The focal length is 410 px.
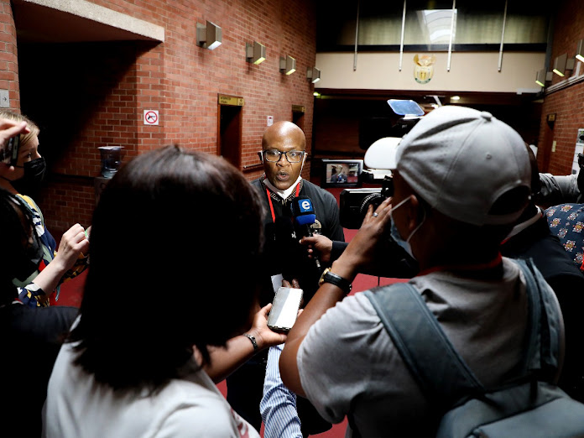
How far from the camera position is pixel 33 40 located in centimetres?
538

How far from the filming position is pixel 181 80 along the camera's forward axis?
559 centimetres

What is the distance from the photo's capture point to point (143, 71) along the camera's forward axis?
17.1 feet

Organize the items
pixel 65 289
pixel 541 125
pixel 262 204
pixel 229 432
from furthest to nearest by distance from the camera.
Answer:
pixel 541 125, pixel 65 289, pixel 262 204, pixel 229 432

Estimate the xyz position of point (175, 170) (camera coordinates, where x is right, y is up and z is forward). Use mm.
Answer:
(-201, 84, 709)

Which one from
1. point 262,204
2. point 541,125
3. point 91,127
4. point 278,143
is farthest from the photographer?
point 541,125

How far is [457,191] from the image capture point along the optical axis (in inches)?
30.7

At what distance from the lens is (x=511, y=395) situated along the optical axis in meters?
0.76

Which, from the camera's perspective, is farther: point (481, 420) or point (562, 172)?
point (562, 172)

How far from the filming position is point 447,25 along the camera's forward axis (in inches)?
408

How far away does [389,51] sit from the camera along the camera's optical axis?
10.8 metres

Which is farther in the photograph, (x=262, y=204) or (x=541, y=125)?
(x=541, y=125)

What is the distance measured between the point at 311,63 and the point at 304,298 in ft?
32.9

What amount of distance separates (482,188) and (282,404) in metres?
0.86

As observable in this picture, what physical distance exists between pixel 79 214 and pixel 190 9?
3272mm

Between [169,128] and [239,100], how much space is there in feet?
7.18

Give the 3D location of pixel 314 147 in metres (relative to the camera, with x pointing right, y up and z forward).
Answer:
(0.70, 2.25, 12.81)

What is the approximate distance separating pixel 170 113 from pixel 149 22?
3.60 feet

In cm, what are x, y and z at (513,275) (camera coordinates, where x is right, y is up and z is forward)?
(45, -12, 83)

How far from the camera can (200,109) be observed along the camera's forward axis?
20.2ft

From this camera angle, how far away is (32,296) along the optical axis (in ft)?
5.31

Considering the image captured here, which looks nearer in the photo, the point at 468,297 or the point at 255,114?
the point at 468,297

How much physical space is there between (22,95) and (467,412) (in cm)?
706
